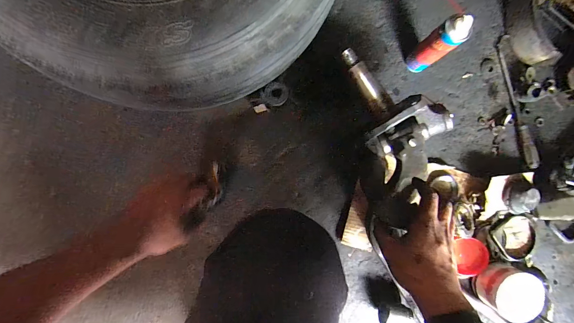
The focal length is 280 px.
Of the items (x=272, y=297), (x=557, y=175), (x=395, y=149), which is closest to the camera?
(x=272, y=297)

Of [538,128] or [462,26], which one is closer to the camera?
[462,26]

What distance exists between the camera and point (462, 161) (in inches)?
26.03

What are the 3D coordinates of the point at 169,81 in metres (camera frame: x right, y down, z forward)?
(-0.195, -0.132, 0.468)

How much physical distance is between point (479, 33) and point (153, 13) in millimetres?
701

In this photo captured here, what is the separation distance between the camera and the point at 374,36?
663mm

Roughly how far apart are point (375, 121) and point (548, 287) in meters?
0.59

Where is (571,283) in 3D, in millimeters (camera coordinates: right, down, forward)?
(715, 307, 670)

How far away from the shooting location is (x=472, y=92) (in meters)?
0.66

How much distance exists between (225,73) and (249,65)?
44 millimetres

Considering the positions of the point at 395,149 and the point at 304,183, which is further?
the point at 304,183

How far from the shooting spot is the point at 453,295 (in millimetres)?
345

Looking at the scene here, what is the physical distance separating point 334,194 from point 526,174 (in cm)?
45.6

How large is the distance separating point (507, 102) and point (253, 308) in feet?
2.39

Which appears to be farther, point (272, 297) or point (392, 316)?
point (392, 316)

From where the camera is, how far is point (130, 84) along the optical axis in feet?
1.54

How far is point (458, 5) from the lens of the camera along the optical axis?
65.3 centimetres

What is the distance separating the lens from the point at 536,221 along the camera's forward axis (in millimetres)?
651

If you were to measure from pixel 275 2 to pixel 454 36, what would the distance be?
1.086 feet

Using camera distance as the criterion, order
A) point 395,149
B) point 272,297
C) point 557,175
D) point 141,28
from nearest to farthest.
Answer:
point 272,297
point 141,28
point 395,149
point 557,175

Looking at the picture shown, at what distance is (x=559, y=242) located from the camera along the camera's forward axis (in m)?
0.67

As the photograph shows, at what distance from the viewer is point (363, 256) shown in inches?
25.77

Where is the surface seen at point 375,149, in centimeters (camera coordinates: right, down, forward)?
(18.0, -2.3, 55.7)
